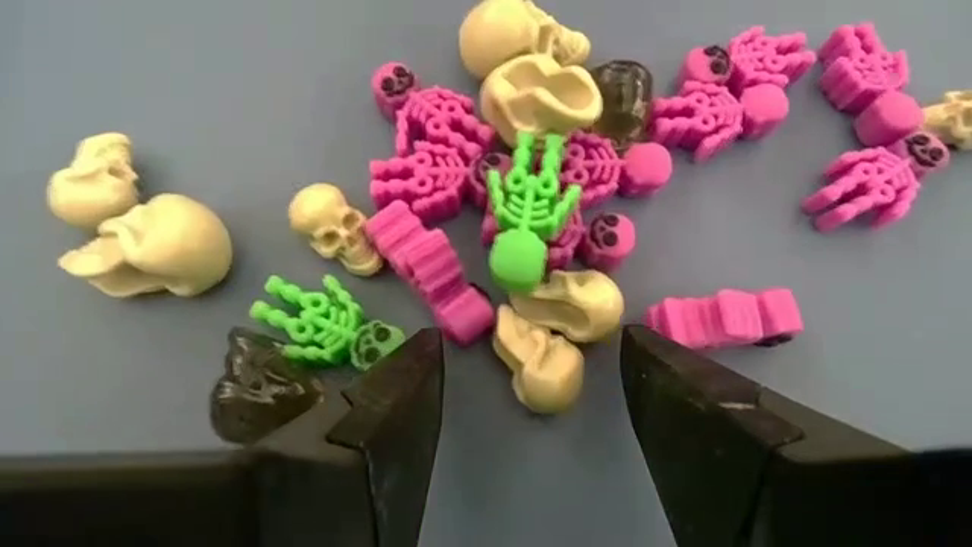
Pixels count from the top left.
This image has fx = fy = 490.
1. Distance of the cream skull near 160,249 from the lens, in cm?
Around 10.1 cm.
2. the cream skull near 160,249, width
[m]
Around 0.020 m.
